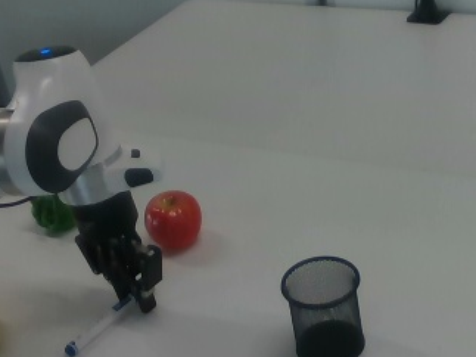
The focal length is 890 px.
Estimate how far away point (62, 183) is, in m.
0.949
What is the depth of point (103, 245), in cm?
112.0
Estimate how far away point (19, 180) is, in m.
0.925
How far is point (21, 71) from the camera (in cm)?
96.5
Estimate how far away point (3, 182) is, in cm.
93.2
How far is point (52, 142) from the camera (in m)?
0.922
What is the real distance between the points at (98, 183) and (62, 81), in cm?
13.0
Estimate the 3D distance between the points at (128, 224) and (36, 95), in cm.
21.2
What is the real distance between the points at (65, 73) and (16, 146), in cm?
10.9
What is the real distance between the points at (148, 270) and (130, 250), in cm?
3.3
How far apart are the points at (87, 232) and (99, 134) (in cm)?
12.7
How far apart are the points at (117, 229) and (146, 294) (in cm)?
10.6
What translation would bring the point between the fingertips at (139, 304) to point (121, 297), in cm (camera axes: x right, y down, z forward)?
-2.4, -1.0, 0.1
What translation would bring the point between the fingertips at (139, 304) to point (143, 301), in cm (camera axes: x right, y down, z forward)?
1.1, -0.7, -3.0
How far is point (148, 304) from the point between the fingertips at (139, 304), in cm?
3.5
